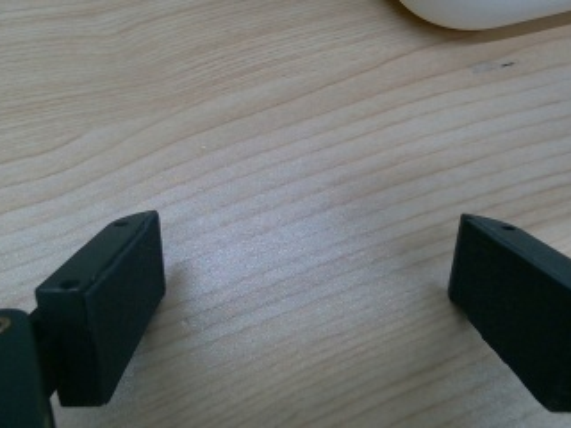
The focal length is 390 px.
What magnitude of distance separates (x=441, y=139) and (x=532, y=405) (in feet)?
0.257

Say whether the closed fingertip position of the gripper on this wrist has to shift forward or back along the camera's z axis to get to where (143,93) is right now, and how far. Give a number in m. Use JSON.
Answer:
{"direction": "forward", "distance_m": 0.020}

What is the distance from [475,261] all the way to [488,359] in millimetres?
32

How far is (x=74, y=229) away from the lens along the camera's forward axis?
10.8 centimetres

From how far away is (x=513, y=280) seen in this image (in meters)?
0.070

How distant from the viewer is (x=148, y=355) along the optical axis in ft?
0.304

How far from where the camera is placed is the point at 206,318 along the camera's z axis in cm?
9.7

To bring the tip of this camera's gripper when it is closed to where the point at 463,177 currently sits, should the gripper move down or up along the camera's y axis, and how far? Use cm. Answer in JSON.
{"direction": "up", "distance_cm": 1.9}

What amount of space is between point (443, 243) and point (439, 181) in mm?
21

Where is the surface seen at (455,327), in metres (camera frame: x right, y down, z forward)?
(0.043, 0.029, 0.099)

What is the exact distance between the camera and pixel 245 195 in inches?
4.54

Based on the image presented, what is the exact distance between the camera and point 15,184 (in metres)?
0.114

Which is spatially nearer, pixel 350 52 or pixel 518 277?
pixel 518 277

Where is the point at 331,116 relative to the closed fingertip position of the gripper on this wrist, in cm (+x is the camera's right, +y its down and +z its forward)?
(1.0, -4.0, 1.8)

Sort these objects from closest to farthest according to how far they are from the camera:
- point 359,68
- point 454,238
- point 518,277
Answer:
point 518,277
point 454,238
point 359,68

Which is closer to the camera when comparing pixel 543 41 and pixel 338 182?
pixel 338 182

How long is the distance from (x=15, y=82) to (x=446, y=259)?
0.156 m

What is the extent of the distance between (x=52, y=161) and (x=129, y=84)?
3.8 cm

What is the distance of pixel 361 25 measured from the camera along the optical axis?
15.6cm

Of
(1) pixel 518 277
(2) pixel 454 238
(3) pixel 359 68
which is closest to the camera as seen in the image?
(1) pixel 518 277

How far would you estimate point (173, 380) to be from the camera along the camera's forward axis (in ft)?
0.296

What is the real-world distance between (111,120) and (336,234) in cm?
8.3

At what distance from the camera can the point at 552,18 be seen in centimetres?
16.2

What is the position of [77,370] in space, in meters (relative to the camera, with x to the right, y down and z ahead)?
(-0.034, 0.025, 0.061)

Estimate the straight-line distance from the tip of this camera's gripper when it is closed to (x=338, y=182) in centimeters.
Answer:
2.1

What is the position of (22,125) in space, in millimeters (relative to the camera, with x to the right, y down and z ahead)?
(-88, -30, 125)

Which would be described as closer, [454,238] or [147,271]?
[147,271]
